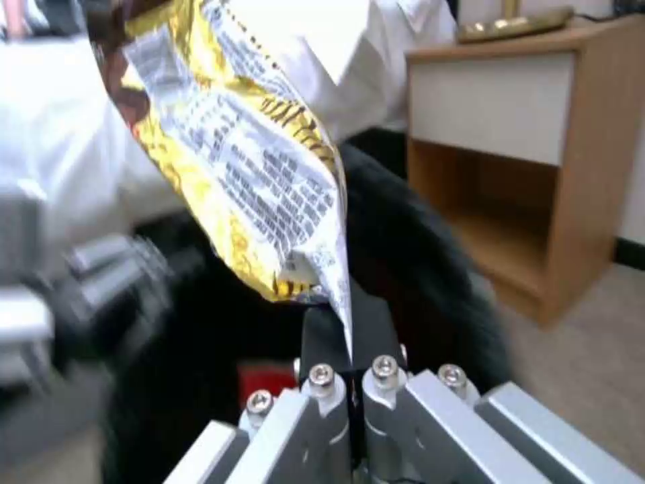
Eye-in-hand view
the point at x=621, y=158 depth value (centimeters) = 69.8
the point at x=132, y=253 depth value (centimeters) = 23.3
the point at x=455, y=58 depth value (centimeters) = 70.3
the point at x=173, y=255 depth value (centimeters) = 24.2
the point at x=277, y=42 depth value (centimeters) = 68.4
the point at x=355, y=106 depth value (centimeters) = 77.7
